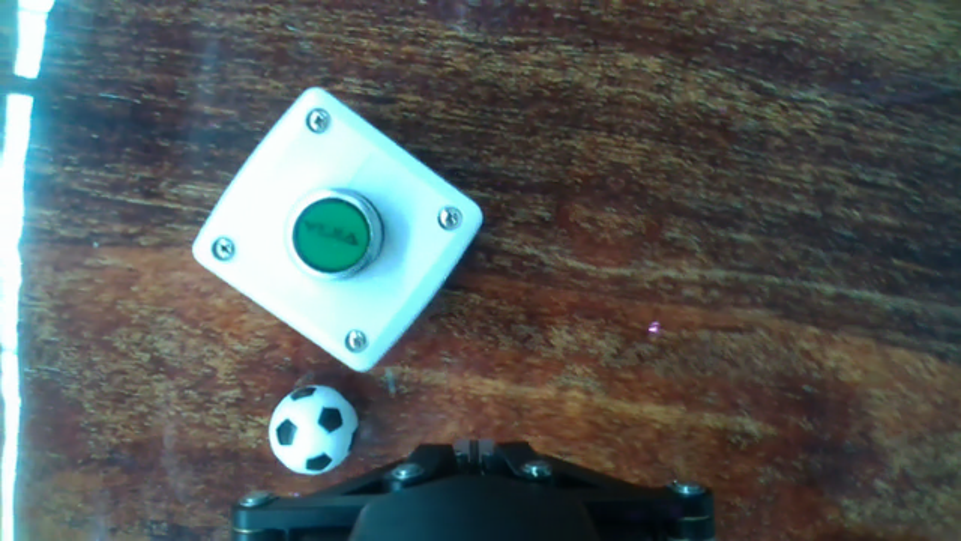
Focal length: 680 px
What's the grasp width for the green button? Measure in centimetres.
2.3 cm
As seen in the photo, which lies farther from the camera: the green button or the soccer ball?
The soccer ball
